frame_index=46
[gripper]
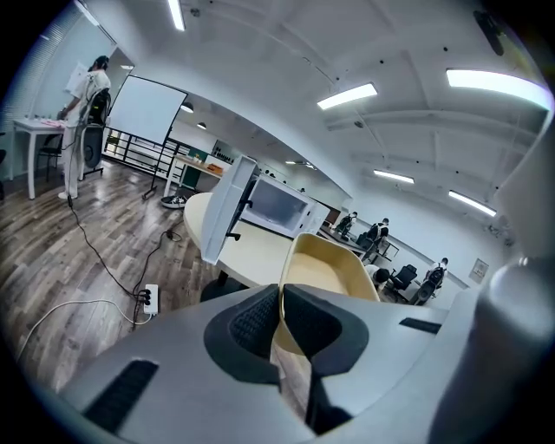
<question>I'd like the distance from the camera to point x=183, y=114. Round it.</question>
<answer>273 cm</answer>
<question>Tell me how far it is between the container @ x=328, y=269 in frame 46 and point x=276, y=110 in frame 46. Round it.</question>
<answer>362 cm</answer>
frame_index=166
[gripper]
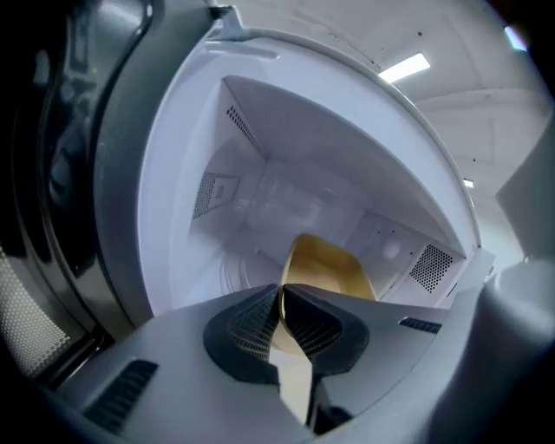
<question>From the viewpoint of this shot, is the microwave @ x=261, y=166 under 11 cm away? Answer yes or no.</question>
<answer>no</answer>
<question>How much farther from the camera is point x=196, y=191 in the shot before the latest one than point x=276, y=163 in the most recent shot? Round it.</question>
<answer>244 cm</answer>
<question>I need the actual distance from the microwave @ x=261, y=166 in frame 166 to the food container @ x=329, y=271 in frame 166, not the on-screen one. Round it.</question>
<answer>24 cm</answer>
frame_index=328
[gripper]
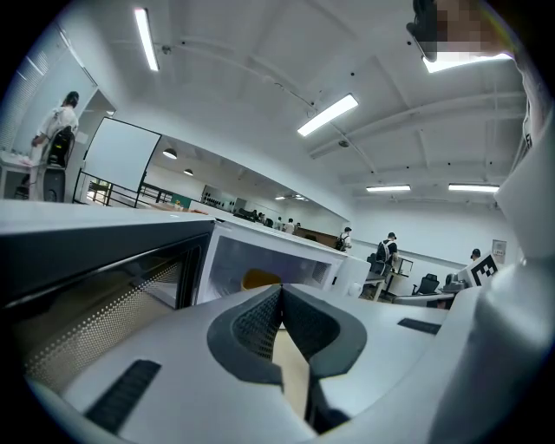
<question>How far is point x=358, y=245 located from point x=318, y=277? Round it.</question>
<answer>494 cm</answer>
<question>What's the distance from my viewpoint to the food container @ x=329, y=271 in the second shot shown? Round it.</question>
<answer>18 cm</answer>
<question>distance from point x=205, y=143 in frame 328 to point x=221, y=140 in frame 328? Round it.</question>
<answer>34 cm</answer>
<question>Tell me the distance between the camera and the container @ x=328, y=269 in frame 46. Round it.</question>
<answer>19 cm</answer>
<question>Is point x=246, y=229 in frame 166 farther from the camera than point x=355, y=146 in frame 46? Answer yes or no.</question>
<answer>no</answer>
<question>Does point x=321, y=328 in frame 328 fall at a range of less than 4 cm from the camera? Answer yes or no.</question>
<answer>no</answer>
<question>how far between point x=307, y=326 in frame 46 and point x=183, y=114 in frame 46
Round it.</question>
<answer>510 cm</answer>
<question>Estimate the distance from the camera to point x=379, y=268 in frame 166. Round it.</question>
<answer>20 cm</answer>
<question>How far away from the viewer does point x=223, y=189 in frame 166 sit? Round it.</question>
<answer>18 cm</answer>
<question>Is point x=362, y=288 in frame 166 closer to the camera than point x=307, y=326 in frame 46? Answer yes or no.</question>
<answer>no</answer>
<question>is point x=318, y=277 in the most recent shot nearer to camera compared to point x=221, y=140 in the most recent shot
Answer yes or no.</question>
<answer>yes</answer>
